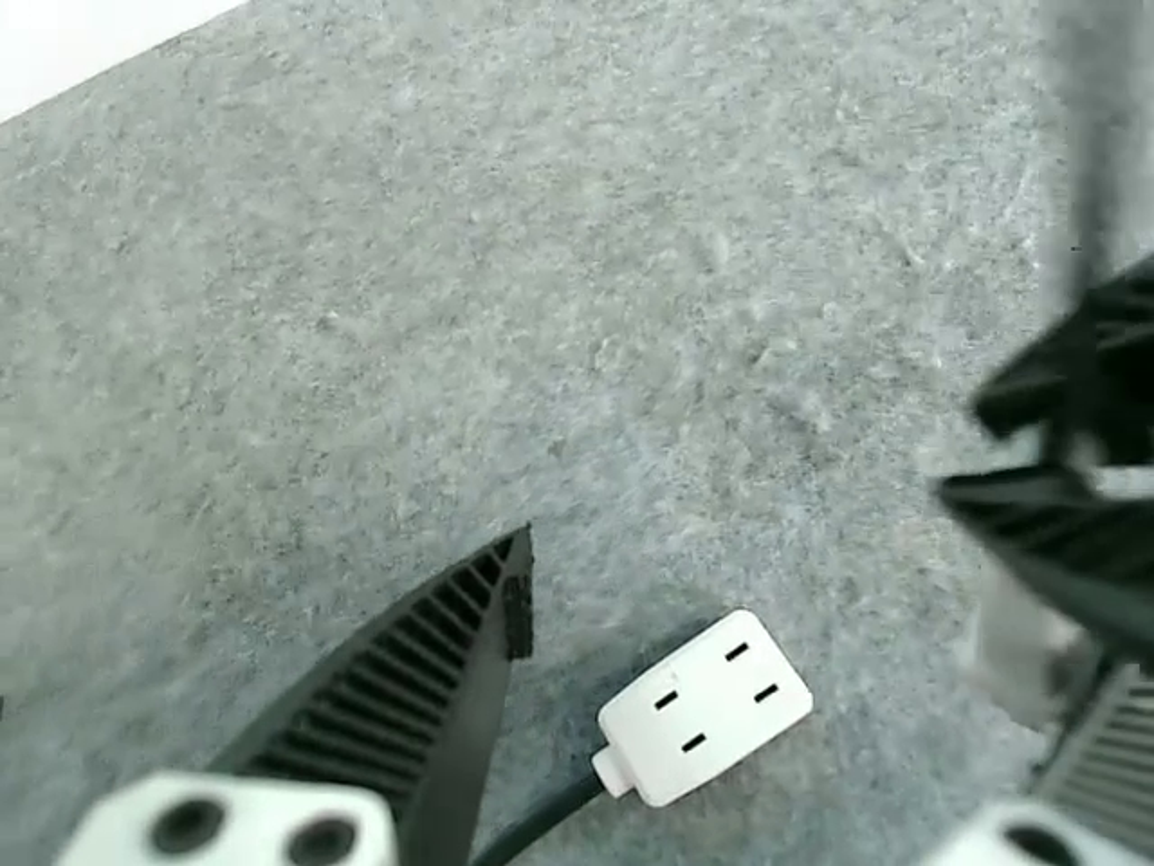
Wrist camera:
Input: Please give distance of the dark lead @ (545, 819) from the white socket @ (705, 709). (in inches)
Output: Around 2.1 in
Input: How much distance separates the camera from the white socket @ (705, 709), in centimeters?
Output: Around 20.1 cm
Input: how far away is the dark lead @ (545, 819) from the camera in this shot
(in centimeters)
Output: Around 21.3 cm
